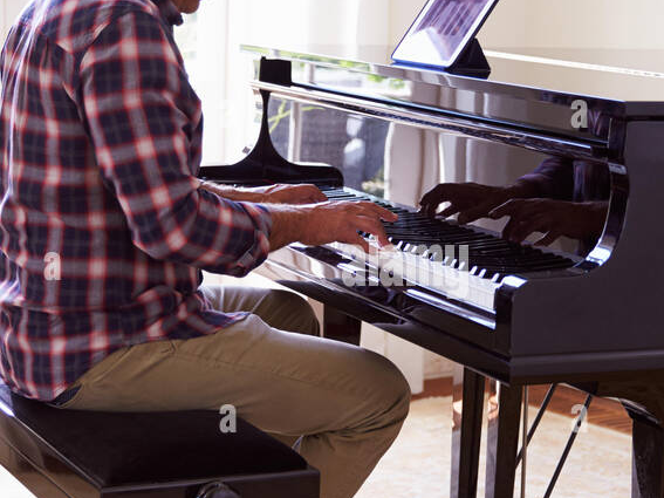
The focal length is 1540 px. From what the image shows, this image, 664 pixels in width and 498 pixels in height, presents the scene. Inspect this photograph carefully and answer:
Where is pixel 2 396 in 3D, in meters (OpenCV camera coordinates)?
(-0.55, 0.25, 2.62)

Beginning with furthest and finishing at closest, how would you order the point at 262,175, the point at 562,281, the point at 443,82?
the point at 262,175, the point at 443,82, the point at 562,281

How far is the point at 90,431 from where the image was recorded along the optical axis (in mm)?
2367

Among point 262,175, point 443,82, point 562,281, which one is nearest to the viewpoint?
point 562,281

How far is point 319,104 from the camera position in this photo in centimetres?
316

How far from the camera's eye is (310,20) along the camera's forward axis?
183 inches

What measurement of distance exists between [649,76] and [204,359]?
94cm

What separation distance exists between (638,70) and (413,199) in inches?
19.2

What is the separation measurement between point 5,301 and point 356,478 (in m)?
0.67

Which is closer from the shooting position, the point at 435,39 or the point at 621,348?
the point at 621,348

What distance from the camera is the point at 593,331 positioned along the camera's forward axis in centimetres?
224

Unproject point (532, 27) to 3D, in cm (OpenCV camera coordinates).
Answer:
(69, -76, 531)

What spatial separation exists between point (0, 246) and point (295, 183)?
0.85 m

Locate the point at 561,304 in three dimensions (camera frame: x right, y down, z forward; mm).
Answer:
(331, 79, 2210)

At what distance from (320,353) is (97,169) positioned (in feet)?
1.60

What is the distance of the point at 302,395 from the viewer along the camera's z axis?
2.56 meters

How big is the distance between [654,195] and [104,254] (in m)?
0.84

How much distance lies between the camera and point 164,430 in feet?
7.72

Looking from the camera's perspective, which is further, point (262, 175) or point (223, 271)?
point (262, 175)

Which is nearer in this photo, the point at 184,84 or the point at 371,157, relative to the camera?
the point at 184,84

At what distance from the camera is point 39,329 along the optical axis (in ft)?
8.03

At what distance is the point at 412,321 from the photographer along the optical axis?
252 centimetres

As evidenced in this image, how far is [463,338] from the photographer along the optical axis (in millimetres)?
2349
